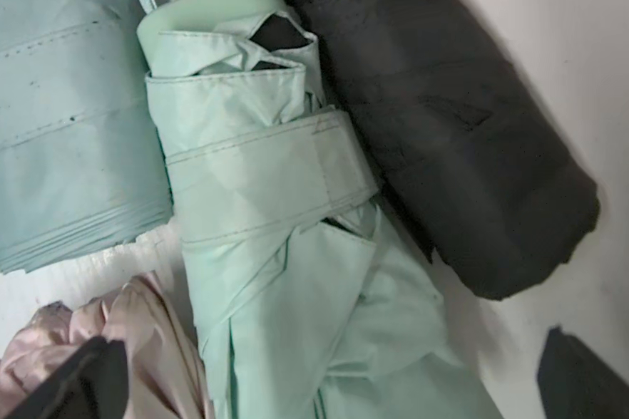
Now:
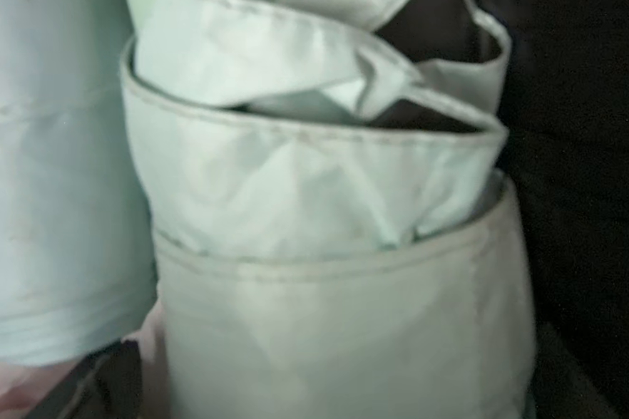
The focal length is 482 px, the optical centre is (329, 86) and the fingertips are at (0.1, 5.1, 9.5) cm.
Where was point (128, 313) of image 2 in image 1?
[160, 212]
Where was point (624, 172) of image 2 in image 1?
[385, 87]
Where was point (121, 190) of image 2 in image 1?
[151, 146]
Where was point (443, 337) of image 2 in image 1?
[302, 169]
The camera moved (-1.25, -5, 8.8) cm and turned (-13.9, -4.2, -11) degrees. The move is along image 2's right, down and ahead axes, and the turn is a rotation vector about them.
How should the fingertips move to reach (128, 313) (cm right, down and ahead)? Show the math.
Match in image 1: (160, 212)
Lens distortion: small
Without the rotation = (160, 212) rotated by (13.9, 4.2, 11) degrees = (193, 62)
Disparity in y = 62 − 313 = -251 px
Pixels from centre = 62 − 86 = -24 px
Depth = (focal length × move down − pixels from centre × move ahead) / disparity = (482 × (-5) − (-24) × 8.8) / (-251) = (-2410 − (-211.2)) / (-251) = -2198.8 / (-251) = 8.8 cm
Right of the camera ≈ -3.7 cm
Down from the camera ≈ 3.9 cm
Offset = (right, down, depth) − fingertips = (-3.7, 3.9, 8.8) − (0.1, 5.1, 9.5) = (-3.8, -1.2, -0.7) cm
Between the fingers? maybe
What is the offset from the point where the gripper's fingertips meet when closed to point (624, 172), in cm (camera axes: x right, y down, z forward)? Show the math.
Match in image 1: (385, 87)
Lens distortion: small
Without the rotation = (385, 87) rotated by (13.9, 4.2, 11) degrees = (433, -17)
Disparity in x = 433 − 624 = -191 px
Pixels from centre = 433 − 329 = 104 px
Depth = (focal length × move right − pixels from centre × move ahead) / disparity = (482 × (-1.25) − 104 × 8.8) / (-191) = (-602.5 − 915.2) / (-191) = -1517.7 / (-191) = 7.9 cm
Right of the camera = (x − centre x) × depth / focal length = (624 − 329) × 7.9 / 482 = 4.8 cm
Down from the camera = (y − centre y) × depth / focal length = (172 − 86) × 7.9 / 482 = 1.4 cm
Offset = (right, down, depth) − fingertips = (4.8, 1.4, 7.9) − (0.1, 5.1, 9.5) = (4.7, -3.7, -1.6) cm
Between the fingers? no
